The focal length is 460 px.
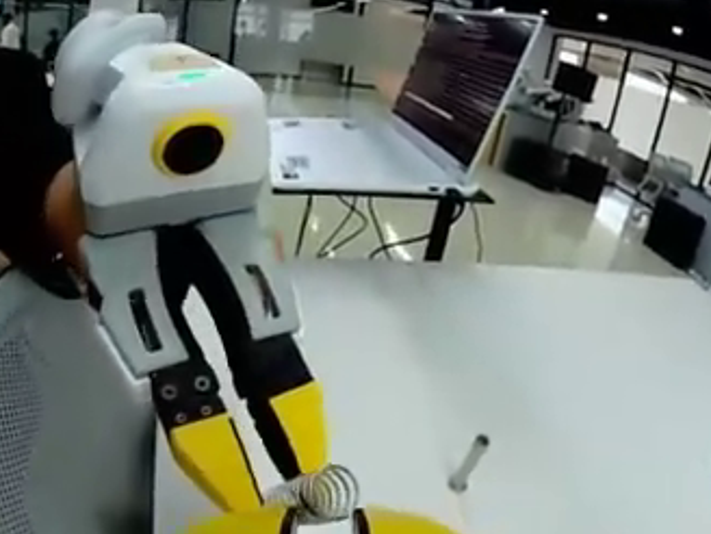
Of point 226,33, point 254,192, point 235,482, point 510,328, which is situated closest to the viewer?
point 235,482

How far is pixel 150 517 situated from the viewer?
27.8 cm

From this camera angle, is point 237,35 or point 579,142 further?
point 237,35

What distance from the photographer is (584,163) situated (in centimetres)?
462.3

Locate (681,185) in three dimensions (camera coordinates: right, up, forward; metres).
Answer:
(3.656, 0.986, 4.142)

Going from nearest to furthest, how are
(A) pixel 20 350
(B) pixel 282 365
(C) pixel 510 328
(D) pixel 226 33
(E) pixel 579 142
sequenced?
(B) pixel 282 365
(A) pixel 20 350
(C) pixel 510 328
(E) pixel 579 142
(D) pixel 226 33

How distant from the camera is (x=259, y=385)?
15.7cm

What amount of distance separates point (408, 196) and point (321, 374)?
245 millimetres

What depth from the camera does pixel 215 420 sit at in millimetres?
142

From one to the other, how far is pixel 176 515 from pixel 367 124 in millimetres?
697

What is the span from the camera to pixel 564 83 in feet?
14.186

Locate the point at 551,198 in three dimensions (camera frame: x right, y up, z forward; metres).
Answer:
(2.071, 0.745, 4.513)

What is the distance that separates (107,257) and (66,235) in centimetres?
7.2

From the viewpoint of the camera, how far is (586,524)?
314mm

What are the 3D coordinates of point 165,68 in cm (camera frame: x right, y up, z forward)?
(-6.2, 6.9, 13.6)

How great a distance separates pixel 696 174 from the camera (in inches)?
174.07

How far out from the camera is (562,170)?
4.700 metres

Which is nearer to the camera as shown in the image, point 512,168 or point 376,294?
point 376,294

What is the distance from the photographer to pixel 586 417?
0.440m

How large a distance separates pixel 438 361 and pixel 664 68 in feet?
20.811

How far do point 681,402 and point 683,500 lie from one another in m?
0.190

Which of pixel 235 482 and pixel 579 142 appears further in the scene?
pixel 579 142

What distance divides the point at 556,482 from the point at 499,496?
2.52 inches
